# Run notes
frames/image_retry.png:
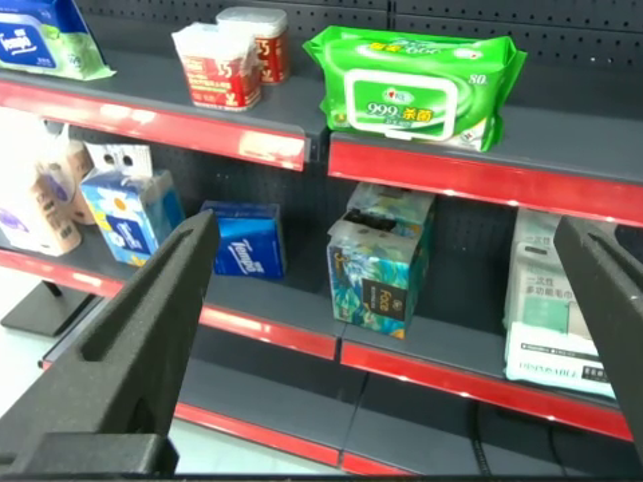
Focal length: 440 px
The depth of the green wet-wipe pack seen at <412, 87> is 42.1 cm.
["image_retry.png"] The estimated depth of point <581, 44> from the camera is 58.8 cm.
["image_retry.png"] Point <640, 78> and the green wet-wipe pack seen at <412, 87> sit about 39.3 cm from each other.
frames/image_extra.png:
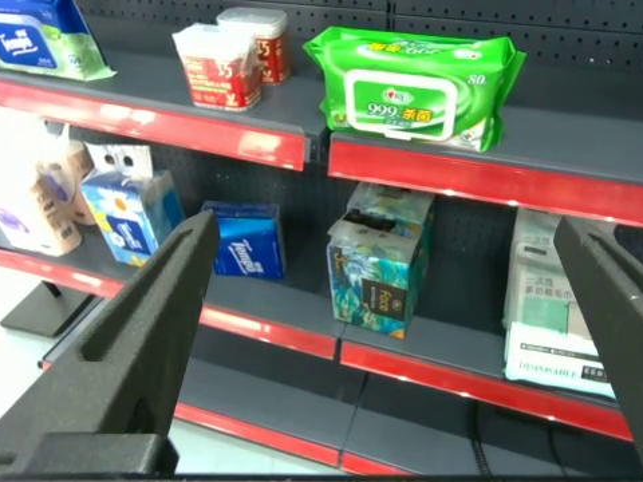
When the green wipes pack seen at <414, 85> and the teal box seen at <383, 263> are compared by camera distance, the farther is the teal box.
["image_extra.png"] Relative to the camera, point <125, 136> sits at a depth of 83.5 cm.
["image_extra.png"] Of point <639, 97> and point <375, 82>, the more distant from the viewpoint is point <639, 97>.
